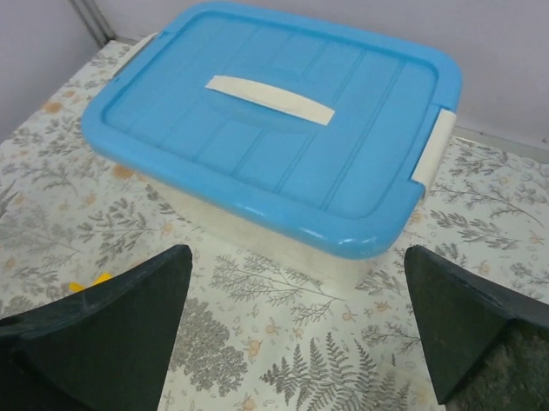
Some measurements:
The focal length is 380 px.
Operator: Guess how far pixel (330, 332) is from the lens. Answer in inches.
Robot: 16.4 inches.
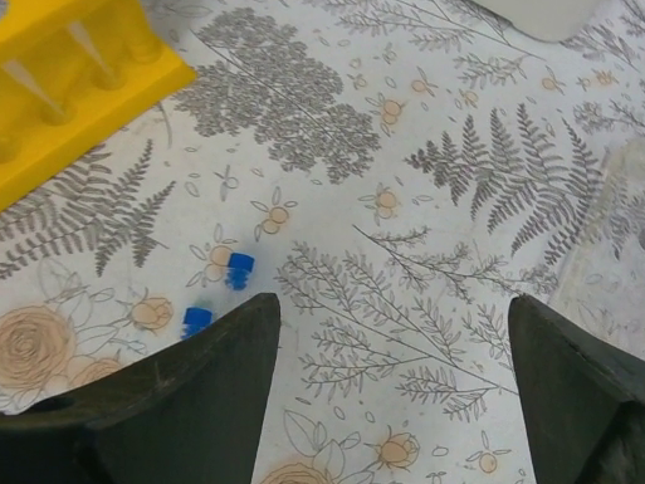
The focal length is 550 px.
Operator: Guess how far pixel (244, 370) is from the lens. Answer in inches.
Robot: 4.7 inches.
